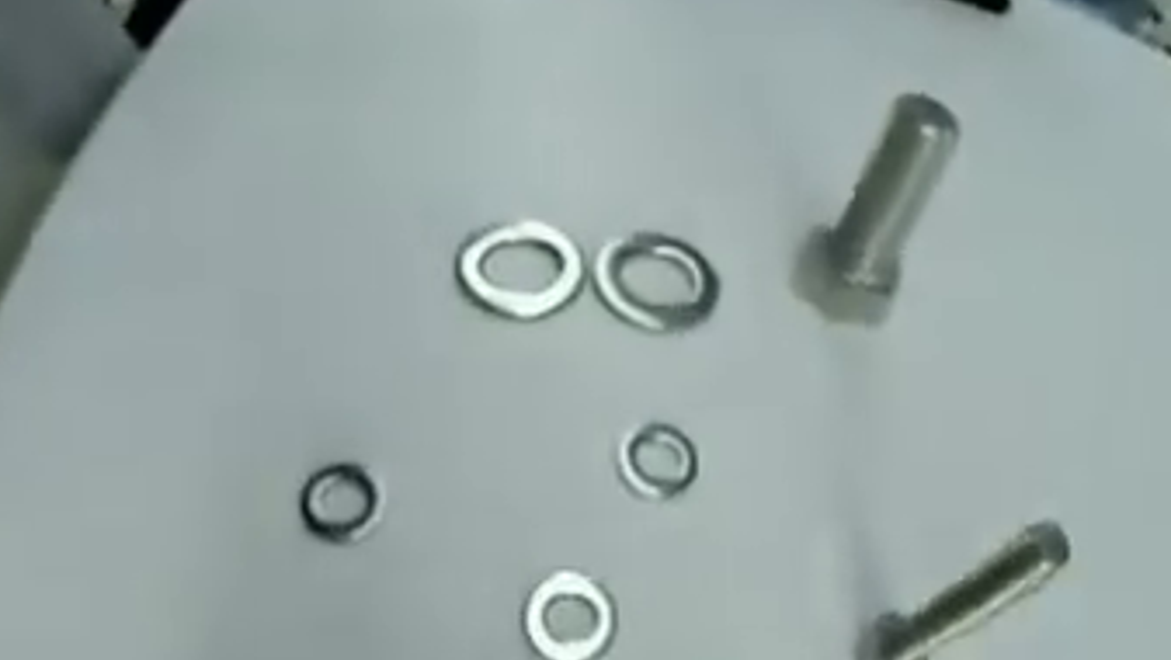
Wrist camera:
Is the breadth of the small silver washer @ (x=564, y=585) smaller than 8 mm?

no

